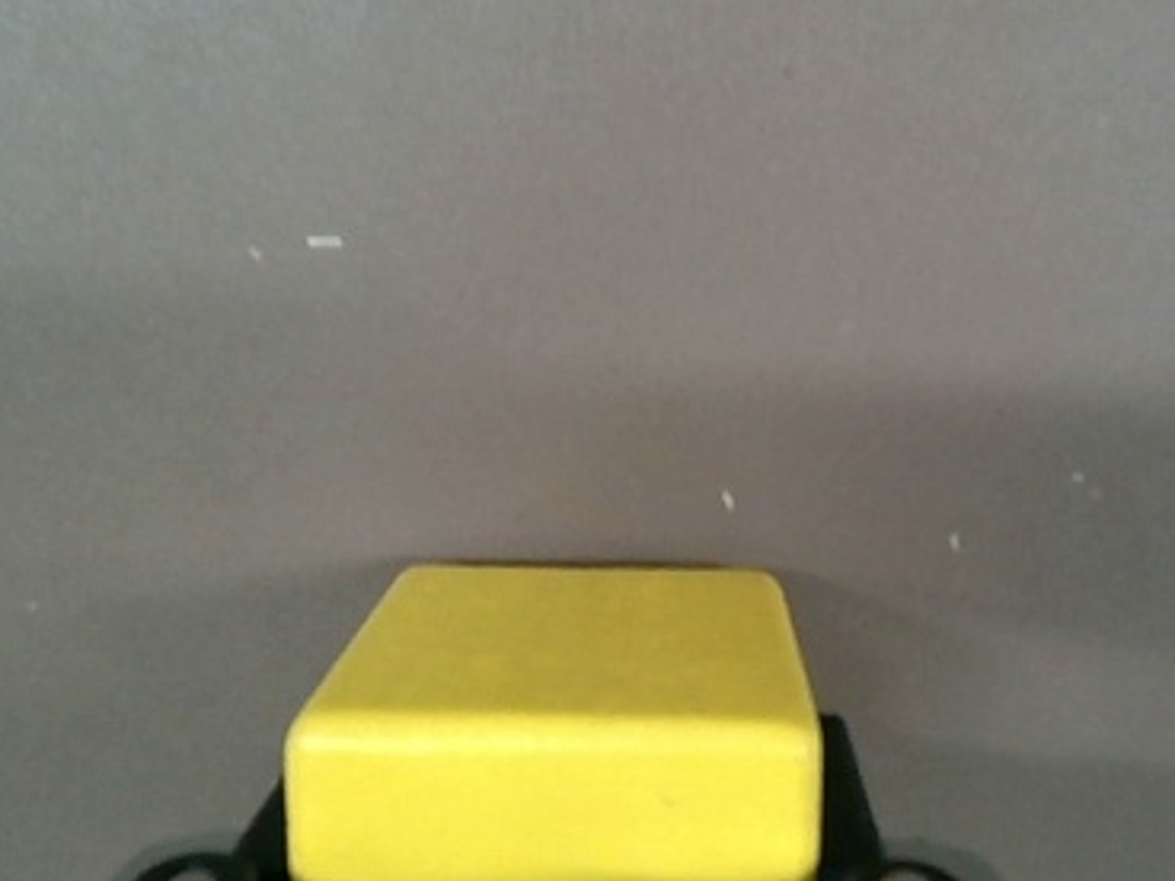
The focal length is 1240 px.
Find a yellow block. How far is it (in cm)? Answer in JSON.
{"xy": [553, 767], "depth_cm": 11.3}
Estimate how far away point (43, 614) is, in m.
0.168
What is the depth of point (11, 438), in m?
0.165
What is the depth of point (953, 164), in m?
0.157
